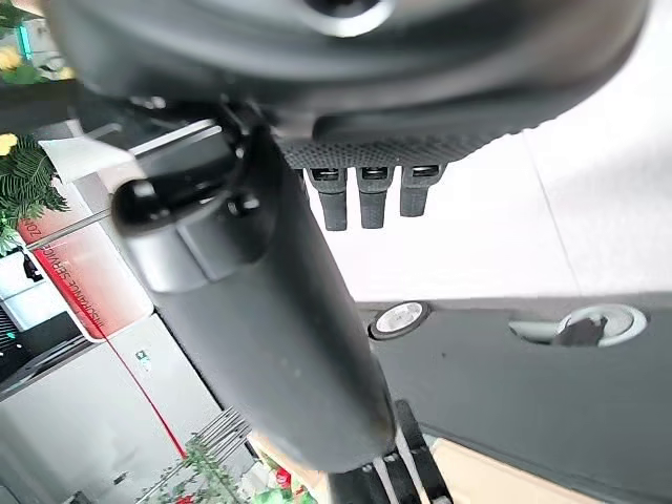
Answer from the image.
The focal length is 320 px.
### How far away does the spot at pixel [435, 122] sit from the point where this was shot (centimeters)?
~6.4 cm

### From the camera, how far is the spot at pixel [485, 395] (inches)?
~21.7 in

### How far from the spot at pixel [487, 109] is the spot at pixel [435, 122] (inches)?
~0.4 in

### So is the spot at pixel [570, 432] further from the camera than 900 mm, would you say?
no

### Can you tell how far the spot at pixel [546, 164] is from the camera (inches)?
~22.4 in

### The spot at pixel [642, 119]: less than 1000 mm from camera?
yes

